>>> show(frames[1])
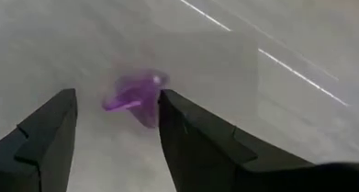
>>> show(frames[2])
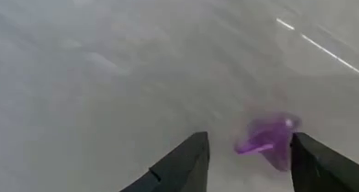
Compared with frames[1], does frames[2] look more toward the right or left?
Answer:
Left.
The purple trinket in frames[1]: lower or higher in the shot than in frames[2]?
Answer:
Higher.
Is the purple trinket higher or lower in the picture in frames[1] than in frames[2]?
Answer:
Higher.
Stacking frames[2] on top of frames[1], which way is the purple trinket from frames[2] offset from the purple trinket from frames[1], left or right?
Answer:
Right.
